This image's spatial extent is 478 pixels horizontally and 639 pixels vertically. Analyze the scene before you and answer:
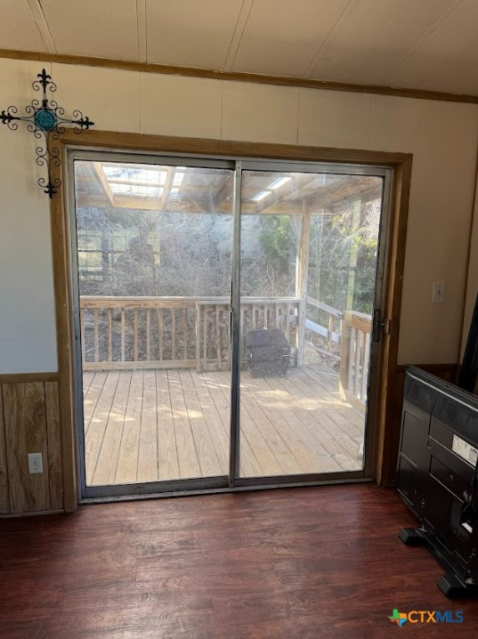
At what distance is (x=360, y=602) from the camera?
1.69m

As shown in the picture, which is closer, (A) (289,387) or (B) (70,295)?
(B) (70,295)

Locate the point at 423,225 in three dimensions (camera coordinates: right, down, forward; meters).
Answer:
(1.12, -0.57, 2.39)

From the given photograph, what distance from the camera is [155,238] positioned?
7.39 feet

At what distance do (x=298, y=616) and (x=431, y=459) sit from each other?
101 cm

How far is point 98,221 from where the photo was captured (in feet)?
7.15

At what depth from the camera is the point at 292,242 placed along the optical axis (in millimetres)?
2363

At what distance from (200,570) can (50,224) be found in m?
1.84

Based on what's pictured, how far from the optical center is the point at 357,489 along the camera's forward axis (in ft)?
8.29

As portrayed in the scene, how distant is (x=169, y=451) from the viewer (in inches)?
100.0

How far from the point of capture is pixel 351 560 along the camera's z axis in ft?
6.31

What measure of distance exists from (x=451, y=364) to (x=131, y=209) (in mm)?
2199

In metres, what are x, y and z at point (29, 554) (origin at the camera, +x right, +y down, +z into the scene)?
(-1.02, 1.15, 1.93)

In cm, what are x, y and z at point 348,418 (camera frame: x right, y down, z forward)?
(74, 67, 266)

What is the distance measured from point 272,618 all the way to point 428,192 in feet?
7.69

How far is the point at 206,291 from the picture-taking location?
7.65 ft

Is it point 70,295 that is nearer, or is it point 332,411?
point 70,295

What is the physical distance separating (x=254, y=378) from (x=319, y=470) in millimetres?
769

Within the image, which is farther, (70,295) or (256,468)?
(256,468)

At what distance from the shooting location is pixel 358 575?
1834 millimetres

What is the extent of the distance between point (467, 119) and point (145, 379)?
8.15ft
